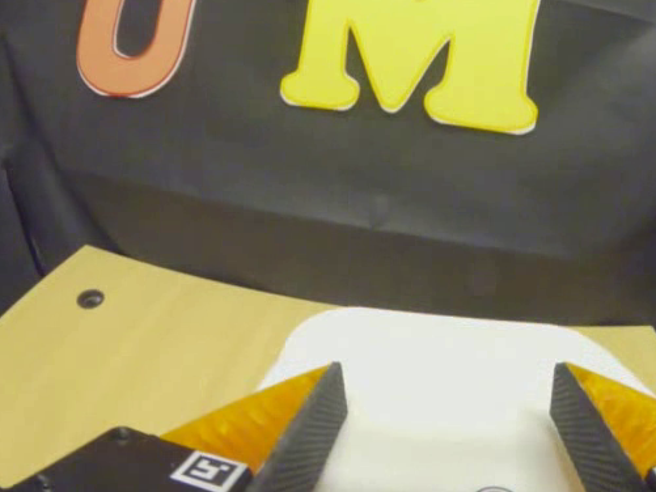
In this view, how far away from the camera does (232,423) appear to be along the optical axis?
11.7 centimetres

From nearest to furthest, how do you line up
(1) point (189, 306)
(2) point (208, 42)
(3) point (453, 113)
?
(3) point (453, 113) → (2) point (208, 42) → (1) point (189, 306)

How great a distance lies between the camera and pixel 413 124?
1.669 ft

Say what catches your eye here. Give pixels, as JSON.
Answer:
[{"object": "lid", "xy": [453, 462]}]

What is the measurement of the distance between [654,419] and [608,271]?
54.0cm

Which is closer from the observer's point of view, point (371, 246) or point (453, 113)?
point (453, 113)

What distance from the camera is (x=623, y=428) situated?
8.6 cm

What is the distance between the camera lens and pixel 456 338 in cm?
23.1

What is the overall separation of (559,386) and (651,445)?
0.07m

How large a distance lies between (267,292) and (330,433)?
1.989ft

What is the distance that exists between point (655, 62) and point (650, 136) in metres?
0.11

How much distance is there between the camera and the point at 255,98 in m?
0.56

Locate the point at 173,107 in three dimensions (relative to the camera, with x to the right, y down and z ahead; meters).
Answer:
(-0.259, -0.228, 0.599)

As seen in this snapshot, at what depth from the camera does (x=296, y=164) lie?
23.24 inches

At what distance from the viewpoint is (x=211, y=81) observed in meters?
0.56

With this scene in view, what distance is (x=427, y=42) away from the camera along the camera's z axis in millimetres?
440

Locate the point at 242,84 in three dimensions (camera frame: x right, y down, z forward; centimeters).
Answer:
(-13.6, -25.1, 55.4)

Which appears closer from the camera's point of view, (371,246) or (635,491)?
(635,491)
